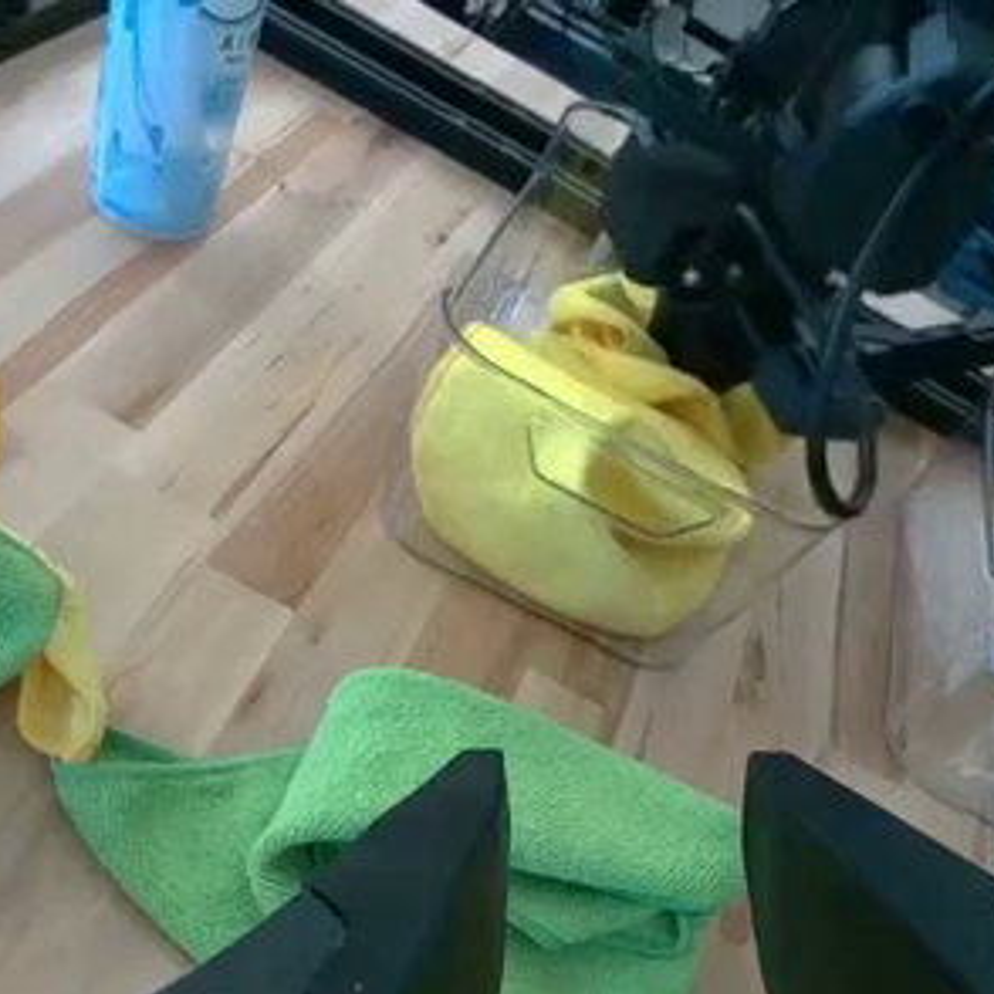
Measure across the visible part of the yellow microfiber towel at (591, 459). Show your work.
Real size ≈ 10.9 cm
Edge pixels: (485, 569), (678, 370)
Size in the image = sqrt((678 - 485)^2 + (569 - 370)^2) = 277 px
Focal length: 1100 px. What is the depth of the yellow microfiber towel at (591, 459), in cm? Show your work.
Depth = focal length * real size / size in the image = 1100 * 10.9 / 277 = 43.3 cm
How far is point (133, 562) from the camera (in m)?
0.394
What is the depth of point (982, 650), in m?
0.483
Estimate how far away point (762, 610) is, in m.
0.522
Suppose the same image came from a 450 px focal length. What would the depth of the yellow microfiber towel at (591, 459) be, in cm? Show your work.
Depth = focal length * real size / size in the image = 450 * 10.9 / 277 = 17.7 cm
